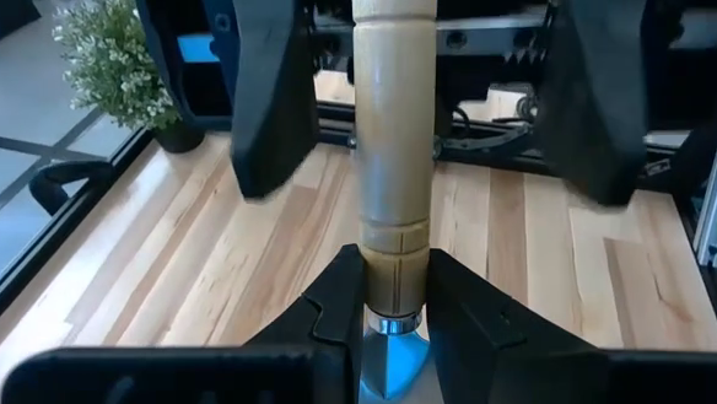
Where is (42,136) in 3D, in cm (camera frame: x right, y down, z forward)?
(-159.4, -32.8, 196.7)

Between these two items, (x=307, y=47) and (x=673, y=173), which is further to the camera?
(x=673, y=173)

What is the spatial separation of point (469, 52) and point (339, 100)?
1.746ft

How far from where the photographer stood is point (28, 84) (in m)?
2.26

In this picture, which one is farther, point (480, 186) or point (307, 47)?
point (480, 186)

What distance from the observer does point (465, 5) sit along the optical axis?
124 mm

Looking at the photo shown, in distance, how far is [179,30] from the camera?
0.14 metres

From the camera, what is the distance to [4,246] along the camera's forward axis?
1554 millimetres

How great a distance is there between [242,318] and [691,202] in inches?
21.94

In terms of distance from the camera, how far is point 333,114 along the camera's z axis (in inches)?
23.84

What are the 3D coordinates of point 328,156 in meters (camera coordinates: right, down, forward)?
(-0.043, -0.065, 0.570)

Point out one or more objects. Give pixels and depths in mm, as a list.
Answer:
- metal collar [395, 324]: 97 mm
- pale wooden handle [393, 124]: 80 mm

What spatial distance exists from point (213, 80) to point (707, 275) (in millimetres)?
537

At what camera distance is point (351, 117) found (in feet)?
1.97

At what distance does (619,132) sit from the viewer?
0.07 metres

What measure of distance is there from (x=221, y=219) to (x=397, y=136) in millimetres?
457

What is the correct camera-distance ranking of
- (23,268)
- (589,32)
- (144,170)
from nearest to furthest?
(589,32), (23,268), (144,170)

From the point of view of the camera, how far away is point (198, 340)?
39.8 cm
